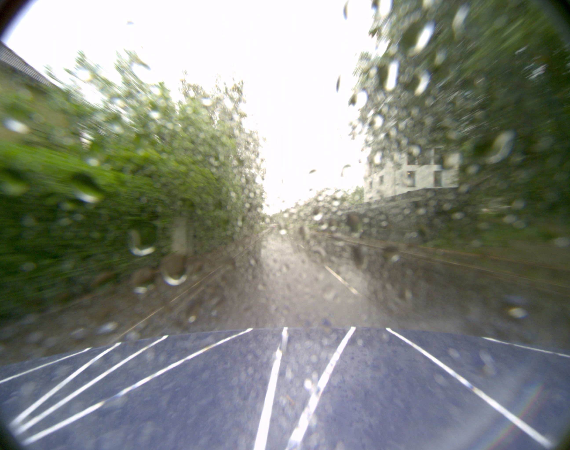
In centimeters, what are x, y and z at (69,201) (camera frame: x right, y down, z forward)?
(-381, -46, 352)

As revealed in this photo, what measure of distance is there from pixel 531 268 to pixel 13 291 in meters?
11.5

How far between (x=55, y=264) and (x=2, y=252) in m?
0.64

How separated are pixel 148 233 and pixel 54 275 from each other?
8.13 feet

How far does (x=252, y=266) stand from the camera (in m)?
8.11

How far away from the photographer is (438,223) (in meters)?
10.5

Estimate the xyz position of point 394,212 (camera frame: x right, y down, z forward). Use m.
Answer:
(7.26, -0.99, 13.42)

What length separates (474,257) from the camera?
753 centimetres

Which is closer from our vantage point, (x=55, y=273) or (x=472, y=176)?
(x=55, y=273)

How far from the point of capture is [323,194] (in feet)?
149

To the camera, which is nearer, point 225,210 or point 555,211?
point 555,211

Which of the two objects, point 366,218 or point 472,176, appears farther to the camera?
point 366,218

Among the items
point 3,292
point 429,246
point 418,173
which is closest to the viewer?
point 3,292

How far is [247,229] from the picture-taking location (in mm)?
23059

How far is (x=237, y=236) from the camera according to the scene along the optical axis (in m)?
16.9

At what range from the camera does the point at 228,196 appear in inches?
408

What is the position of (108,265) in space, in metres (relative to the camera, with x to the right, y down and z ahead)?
(-4.11, 0.88, 4.63)

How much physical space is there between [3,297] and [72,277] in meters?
0.97

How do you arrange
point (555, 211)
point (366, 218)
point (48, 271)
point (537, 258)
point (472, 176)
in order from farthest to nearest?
point (366, 218) → point (472, 176) → point (555, 211) → point (537, 258) → point (48, 271)

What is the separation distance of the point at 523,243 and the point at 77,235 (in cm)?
1164

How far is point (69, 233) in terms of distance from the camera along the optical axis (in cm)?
378

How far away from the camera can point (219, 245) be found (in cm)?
1253

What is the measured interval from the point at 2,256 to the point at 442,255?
1221 cm
